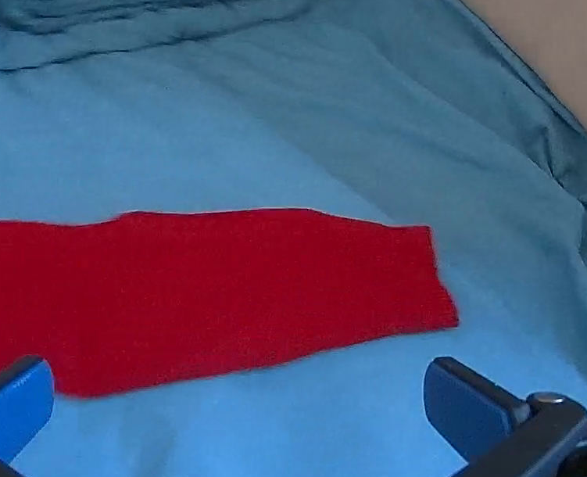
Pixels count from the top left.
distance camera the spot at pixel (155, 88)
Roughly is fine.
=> About 0.50 meters
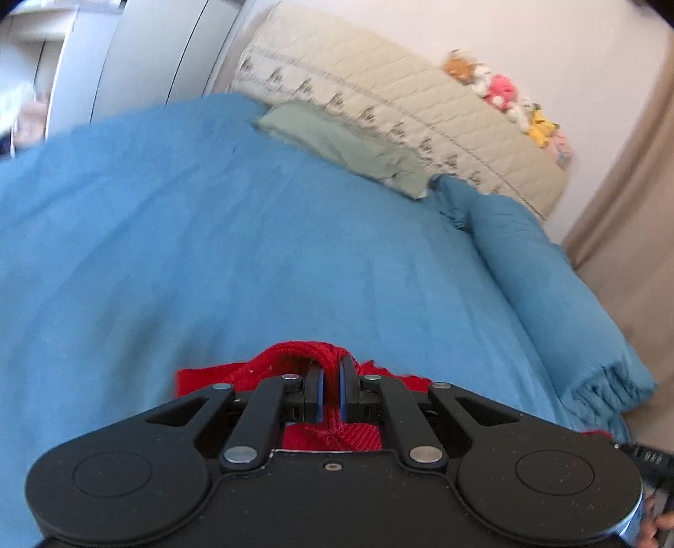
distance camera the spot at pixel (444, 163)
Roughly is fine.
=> About 1.35 meters
